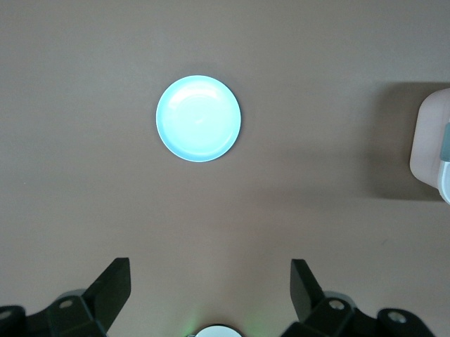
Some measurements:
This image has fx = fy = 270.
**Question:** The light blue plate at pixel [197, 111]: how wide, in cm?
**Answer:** ~18.4 cm

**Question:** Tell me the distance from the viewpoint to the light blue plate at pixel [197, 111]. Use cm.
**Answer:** ~59.7 cm

